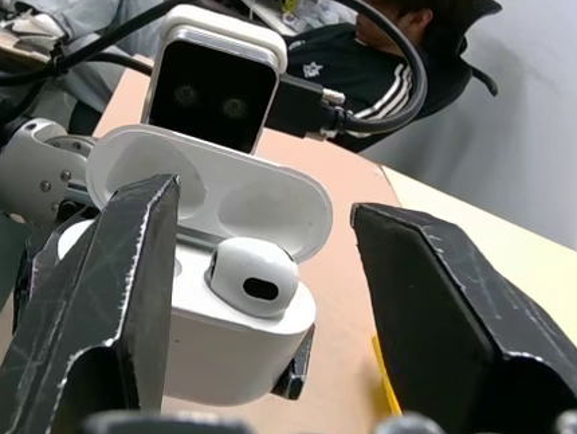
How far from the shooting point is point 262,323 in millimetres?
109

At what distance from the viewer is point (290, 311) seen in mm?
116

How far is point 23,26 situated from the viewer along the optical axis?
952 mm

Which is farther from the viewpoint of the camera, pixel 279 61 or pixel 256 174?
pixel 279 61

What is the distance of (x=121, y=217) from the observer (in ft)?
0.240

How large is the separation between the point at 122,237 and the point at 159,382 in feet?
0.068

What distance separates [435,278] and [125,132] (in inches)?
3.01

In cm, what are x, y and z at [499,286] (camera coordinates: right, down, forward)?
(2.6, 0.9, 7.0)

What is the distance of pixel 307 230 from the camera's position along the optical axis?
0.415ft

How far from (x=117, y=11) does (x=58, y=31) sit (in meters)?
0.183

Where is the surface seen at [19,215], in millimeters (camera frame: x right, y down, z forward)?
(-138, 0, 259)

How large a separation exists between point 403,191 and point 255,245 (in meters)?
0.683

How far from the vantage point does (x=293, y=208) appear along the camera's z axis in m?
0.125

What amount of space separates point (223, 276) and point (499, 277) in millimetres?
56

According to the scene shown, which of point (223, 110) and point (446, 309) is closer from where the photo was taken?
point (446, 309)

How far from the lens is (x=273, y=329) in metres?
0.109

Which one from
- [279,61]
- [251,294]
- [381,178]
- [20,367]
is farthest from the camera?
[381,178]

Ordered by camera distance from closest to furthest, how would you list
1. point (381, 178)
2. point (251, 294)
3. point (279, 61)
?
point (251, 294)
point (279, 61)
point (381, 178)

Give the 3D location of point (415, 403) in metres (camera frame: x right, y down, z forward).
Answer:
(0.018, 0.027, 0.081)

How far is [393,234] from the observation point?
8.5 cm

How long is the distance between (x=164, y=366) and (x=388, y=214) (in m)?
0.043

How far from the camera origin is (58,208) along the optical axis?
245 millimetres
